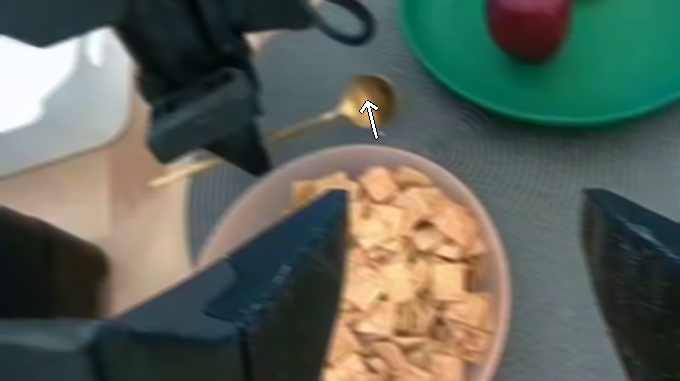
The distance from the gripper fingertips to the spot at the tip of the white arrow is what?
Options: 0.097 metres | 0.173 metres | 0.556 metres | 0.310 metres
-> 0.310 metres
